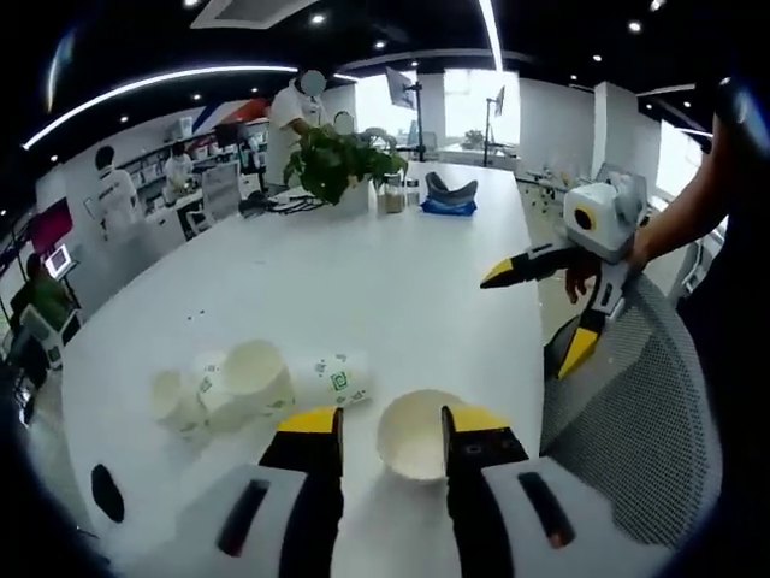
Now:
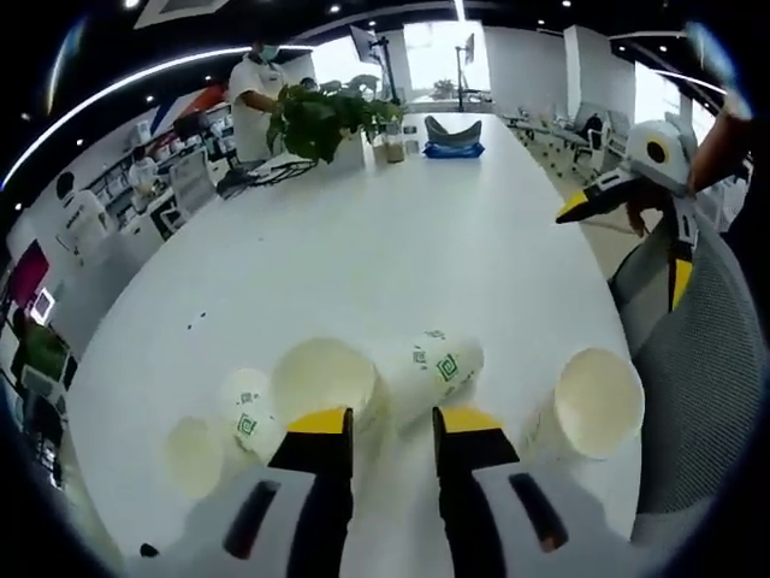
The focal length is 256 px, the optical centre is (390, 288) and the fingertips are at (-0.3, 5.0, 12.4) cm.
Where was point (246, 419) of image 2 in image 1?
[205, 381]
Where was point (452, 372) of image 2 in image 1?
[343, 385]
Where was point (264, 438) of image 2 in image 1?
[212, 395]
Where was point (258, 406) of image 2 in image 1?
[216, 375]
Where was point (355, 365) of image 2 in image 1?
[272, 362]
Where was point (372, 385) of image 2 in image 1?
[279, 375]
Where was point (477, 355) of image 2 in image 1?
[369, 379]
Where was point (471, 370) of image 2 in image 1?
[361, 389]
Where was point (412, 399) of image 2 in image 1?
[307, 395]
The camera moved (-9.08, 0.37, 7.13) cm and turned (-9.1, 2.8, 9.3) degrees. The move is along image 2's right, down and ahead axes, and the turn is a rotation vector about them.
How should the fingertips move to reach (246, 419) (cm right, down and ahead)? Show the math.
In image 1: (205, 381)
Lens distortion: too large to triangulate
Estimated depth ≈ 15.3 cm
Right of the camera ≈ -11.0 cm
Down from the camera ≈ 10.0 cm
From the fingertips = (right, down, depth) - fingertips = (-11.0, 10.0, 15.3) - (-0.3, 5.0, 12.4) = (-10.7, 5.0, 2.9) cm
Between the fingers? no
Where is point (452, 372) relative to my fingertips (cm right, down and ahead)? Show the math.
In image 1: (343, 385)
Lens distortion: small
Corrected for the turn = (343, 385) rotated by (9.1, -2.8, -9.3) degrees = (345, 348)
Disparity in x = 345 - 452 = -107 px
Pixels from centre = 345 - 390 = -45 px
Depth = (focal length * move right - pixels from centre * move ahead) / disparity = (256 * (-9.08) - (-45) * 7.13) / (-107) = (-2324.48 - (-320.85)) / (-107) = -2003.63 / (-107) = 18.7 cm
Right of the camera ≈ 4.9 cm
Down from the camera ≈ 6.5 cm
From the fingertips = (right, down, depth) - fingertips = (4.9, 6.5, 18.7) - (-0.3, 5.0, 12.4) = (5.2, 1.5, 6.3) cm
Between the fingers? no
